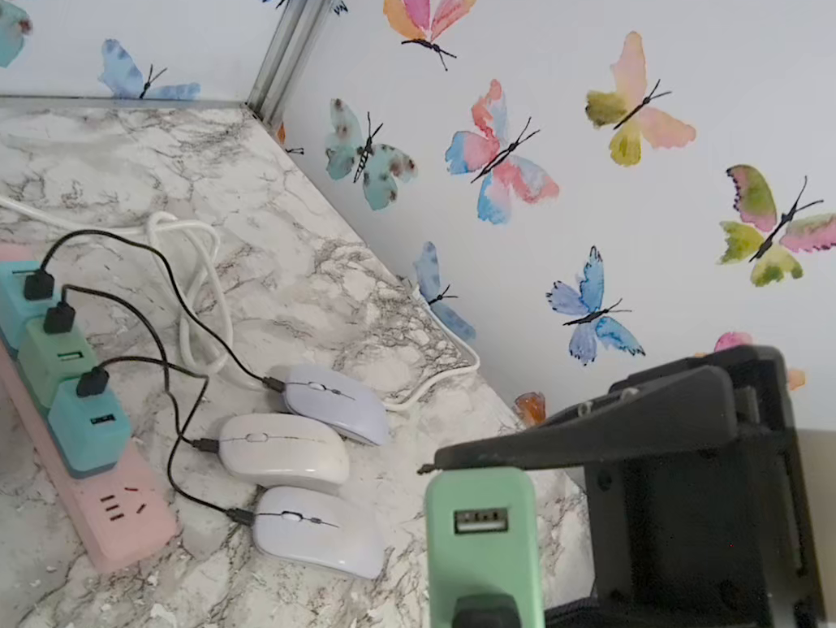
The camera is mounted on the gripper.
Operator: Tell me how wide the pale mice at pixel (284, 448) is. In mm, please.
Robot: 56
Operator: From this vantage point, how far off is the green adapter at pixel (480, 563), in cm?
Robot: 11.5
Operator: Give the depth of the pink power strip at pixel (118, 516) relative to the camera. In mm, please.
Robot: 334
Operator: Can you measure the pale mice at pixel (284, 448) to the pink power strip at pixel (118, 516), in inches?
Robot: 5.1
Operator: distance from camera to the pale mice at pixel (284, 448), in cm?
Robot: 43.8
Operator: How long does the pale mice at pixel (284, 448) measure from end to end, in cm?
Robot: 10.7
